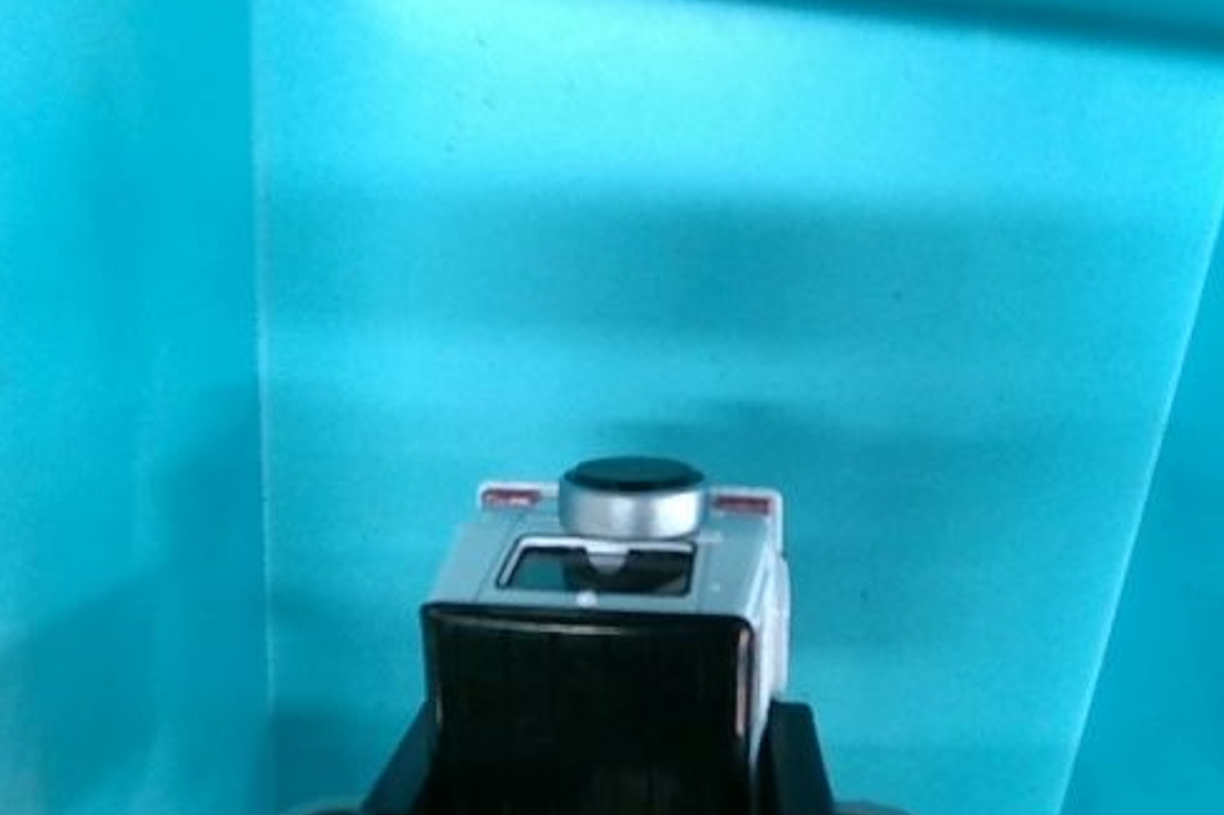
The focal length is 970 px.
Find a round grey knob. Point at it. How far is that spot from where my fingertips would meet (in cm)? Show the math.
Where the fingertips would meet: at (621, 758), depth ≈ 16.4 cm
Round grey knob: at (633, 495), depth ≈ 13.7 cm
Ahead = object depth - fingertip depth = 13.7 - 16.4 = -2.7 cm
Right of the fingertips ≈ 0.3 cm
Down from the fingertips ≈ -4.7 cm
Total distance = sqrt(ahead^2 + right^2 + down^2) = sqrt((-2.7)^2 + 0.3^2 + (-4.7)^2) = 5.4 cm
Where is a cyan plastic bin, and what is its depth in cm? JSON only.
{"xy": [984, 176], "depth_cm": 21.9}
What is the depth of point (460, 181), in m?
0.214
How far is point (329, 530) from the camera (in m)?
0.237
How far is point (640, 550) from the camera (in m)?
0.138
